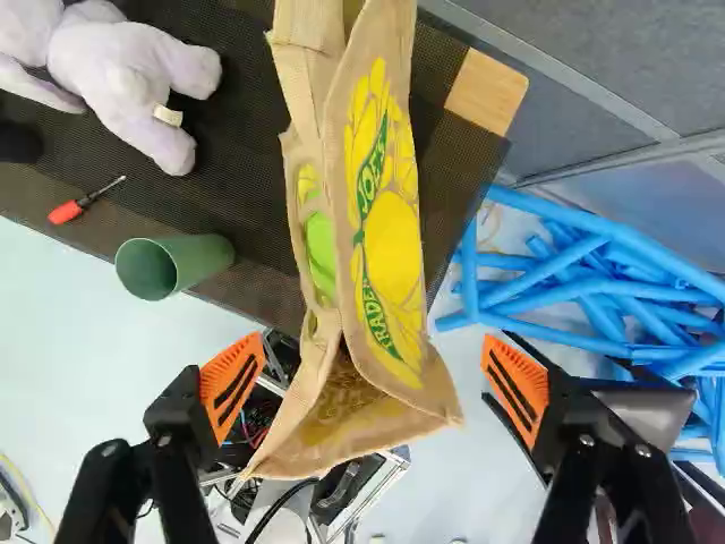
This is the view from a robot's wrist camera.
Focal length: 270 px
| spatial distance the spot at (472, 521) to the spot at (227, 95) (cm) | 209.8 |
| the spot at (667, 69) depth estimate (cm) | 35.2 |
| additional distance the spot at (104, 228) beyond the spot at (321, 243) (cm) | 9.1 |
| line length the spot at (104, 228) to the spot at (321, 243) (cm) | 45.1 |
